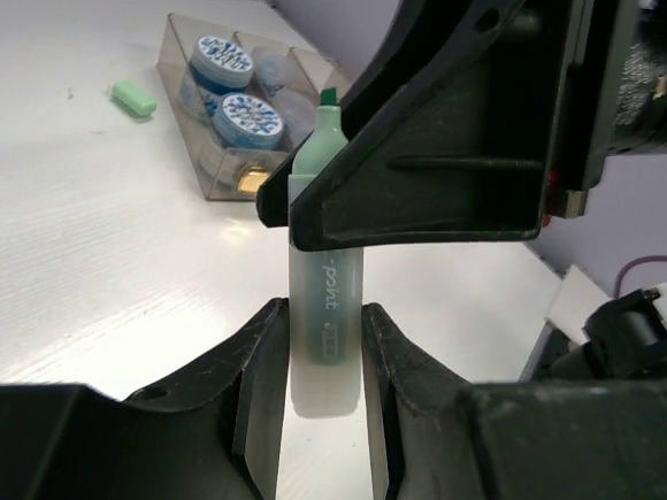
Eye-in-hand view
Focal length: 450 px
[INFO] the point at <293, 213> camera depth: 12.8 cm.
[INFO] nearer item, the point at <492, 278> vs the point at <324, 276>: The point at <324, 276>.
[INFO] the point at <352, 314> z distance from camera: 14.1 cm.
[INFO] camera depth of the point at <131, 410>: 4.3 cm.
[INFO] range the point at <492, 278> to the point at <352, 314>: 48.0 cm.
